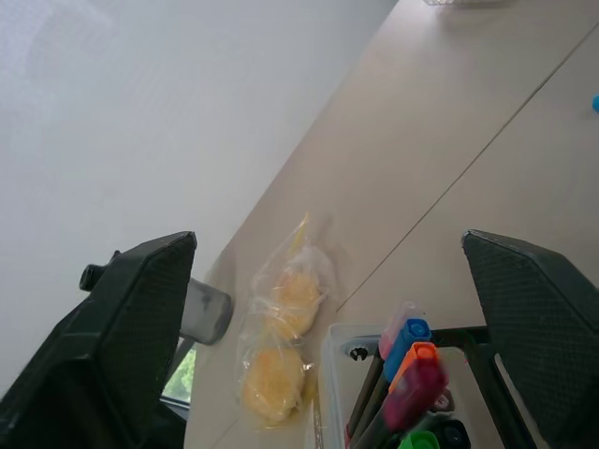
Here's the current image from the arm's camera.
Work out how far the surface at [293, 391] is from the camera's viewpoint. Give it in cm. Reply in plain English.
Relative to the camera, the surface at [293, 391] sits at a depth of 28.8 centimetres.
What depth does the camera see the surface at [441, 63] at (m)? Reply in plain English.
Along the camera's viewing axis, the surface at [441, 63] is 0.379 metres out.
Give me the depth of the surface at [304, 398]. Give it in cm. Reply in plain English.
Relative to the camera, the surface at [304, 398] sits at a depth of 29.4 centimetres.
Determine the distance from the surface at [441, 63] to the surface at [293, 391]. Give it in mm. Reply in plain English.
A straight line from the surface at [441, 63] to the surface at [293, 391] would be 346 millimetres long.
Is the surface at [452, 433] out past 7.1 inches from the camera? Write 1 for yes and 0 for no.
0
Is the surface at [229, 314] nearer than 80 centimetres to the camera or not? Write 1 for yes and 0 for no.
1
